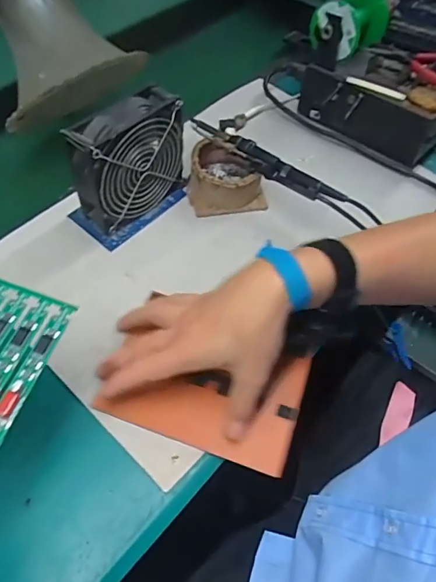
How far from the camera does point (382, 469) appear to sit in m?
0.425

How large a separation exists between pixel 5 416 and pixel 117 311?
19.0cm

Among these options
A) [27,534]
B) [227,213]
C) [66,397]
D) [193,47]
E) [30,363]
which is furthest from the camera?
[193,47]

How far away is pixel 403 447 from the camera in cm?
41.7

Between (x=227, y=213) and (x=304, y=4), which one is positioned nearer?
(x=227, y=213)

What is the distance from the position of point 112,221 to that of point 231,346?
0.224 metres

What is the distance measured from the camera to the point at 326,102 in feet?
2.004

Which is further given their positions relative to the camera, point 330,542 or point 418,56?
point 418,56

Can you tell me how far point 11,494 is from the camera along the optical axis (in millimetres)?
368

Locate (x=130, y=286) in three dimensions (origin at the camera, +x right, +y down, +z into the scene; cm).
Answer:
(-9.1, -0.5, 47.8)

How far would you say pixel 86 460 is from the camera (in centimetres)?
38.3

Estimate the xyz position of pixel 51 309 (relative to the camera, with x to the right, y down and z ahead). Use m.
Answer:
(-0.124, 0.014, 0.341)

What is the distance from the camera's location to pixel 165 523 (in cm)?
36.4

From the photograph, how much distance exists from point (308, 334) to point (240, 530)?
12.21 inches

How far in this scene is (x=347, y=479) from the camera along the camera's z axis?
1.501 feet

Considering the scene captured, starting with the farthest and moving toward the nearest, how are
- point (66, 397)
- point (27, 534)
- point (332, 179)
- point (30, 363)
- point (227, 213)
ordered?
point (332, 179) → point (227, 213) → point (66, 397) → point (27, 534) → point (30, 363)

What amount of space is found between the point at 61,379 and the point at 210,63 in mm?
632

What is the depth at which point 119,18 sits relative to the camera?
1.111 m

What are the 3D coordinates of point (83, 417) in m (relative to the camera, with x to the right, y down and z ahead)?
(-0.117, 0.110, 0.401)

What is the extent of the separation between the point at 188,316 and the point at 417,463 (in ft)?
0.760

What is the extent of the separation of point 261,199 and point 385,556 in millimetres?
373

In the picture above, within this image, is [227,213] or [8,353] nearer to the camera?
[8,353]

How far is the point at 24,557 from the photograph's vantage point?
13.63 inches
